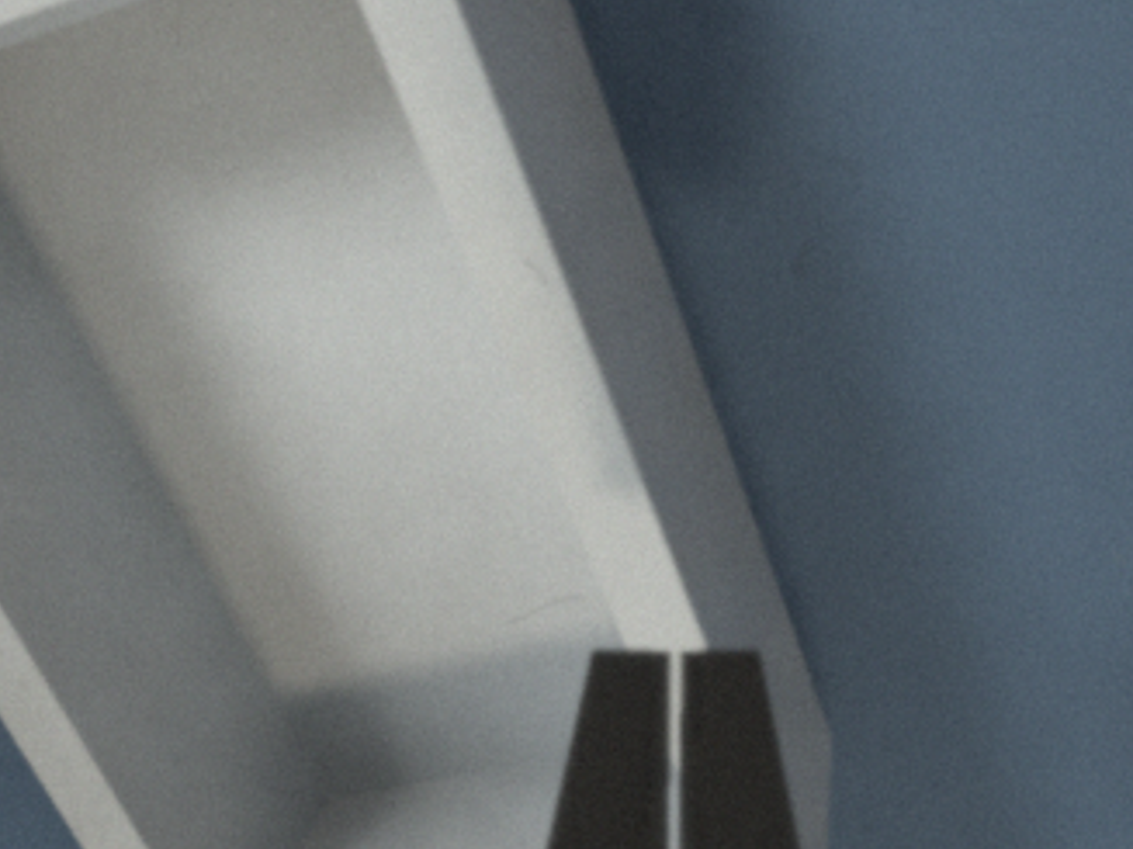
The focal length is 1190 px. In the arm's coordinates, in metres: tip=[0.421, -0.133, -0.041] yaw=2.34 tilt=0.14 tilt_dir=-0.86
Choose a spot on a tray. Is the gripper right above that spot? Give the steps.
Tray: at (285, 375)
Spot straight below the gripper: (741, 412)
Gap right in the image ≈ -0.046 m
Gap up in the image ≈ 0.003 m
Image right, in the arm's axes = (cos(yaw), sin(yaw)) = (cos(2.34), sin(2.34)) = (-0.696, 0.718)
Image up, in the arm's axes = (-sin(yaw), cos(yaw)) = (-0.718, -0.696)
Move = gap right * image right + gap up * image up = -0.046 * (-0.696, 0.718) + 0.003 * (-0.718, -0.696) = (0.030, -0.035) m
Target = tip + move = (0.421, -0.133) + (0.030, -0.035) = (0.451, -0.168) m
Distance to move = sqrt(0.030^2 + (-0.035)^2) = 0.046 m
Lined up (within 0.02 m)? 0.046 >= 0.02, so no
